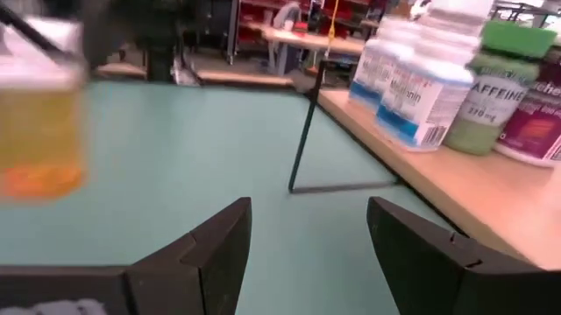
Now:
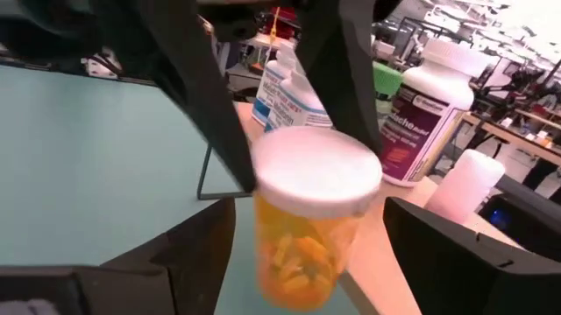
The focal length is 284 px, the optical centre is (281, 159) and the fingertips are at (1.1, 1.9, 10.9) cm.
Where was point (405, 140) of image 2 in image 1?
[548, 110]
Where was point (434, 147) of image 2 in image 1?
out of view
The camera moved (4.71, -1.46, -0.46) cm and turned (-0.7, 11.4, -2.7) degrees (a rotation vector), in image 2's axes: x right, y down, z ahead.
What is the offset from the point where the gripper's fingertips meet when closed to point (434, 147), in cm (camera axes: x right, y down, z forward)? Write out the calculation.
Match in image 1: out of view, so can't triangulate
Depth by eye ~ 25.8 cm
Right of the camera = (x - centre x) * depth / focal length = (434 - 281) * 25.8 / 284 = 13.9 cm
Down from the camera = (y - centre y) * depth / focal length = (147 - 159) * 25.8 / 284 = -1.1 cm
Offset = (right, down, depth) - fingertips = (13.9, -1.1, 25.8) - (1.1, 1.9, 10.9) = (12.8, -3.0, 14.9) cm
Between the fingers? no
